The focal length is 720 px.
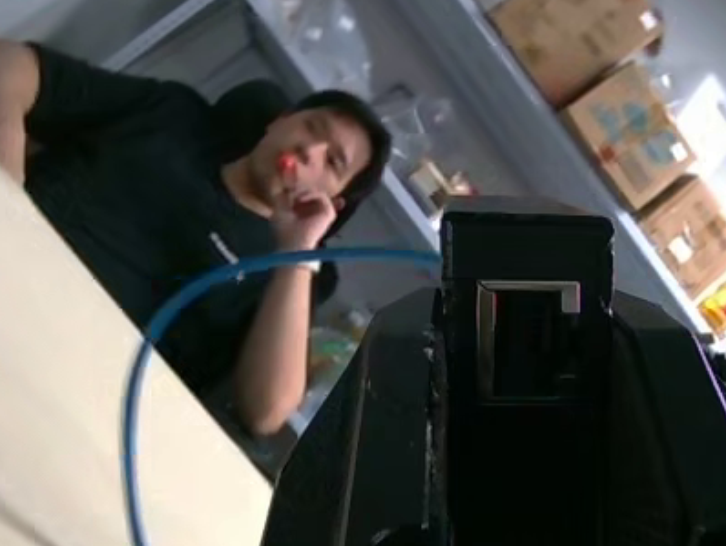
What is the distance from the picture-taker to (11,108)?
96.1 centimetres

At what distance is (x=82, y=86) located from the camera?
1.052m

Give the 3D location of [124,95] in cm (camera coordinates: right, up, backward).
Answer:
(-34.7, 26.1, -109.4)

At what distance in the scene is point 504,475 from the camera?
84mm

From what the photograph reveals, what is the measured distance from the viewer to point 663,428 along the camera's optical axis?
0.213 feet

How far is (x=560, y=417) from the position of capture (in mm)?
83

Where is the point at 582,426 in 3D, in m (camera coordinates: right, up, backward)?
(0.026, -0.018, -0.083)

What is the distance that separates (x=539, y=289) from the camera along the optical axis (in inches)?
3.33

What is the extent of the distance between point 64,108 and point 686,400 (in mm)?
1092

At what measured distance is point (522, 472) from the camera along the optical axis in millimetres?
84

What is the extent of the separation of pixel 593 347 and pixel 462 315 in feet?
0.053

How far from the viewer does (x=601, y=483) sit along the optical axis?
0.270ft

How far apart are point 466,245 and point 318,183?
42.37 inches

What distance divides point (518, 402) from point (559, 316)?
11 mm

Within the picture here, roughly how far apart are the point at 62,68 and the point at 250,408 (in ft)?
1.778

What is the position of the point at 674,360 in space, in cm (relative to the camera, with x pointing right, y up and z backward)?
(3.3, -0.9, -7.3)

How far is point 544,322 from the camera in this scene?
84 millimetres

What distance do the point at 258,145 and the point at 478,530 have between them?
1.114 meters
